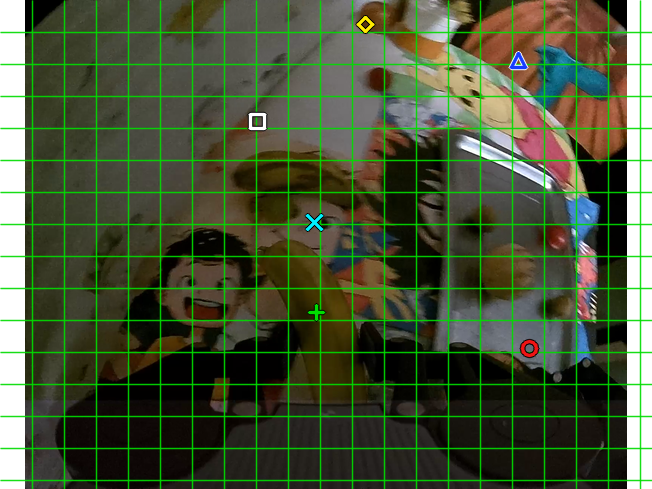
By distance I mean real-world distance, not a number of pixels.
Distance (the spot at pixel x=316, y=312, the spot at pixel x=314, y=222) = 0.112 m.
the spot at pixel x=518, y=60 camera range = 0.456 m.
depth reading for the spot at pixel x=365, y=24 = 0.339 m.
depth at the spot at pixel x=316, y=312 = 0.134 m.
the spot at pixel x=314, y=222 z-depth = 0.230 m.
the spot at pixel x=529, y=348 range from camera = 0.224 m.
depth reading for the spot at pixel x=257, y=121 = 0.252 m.
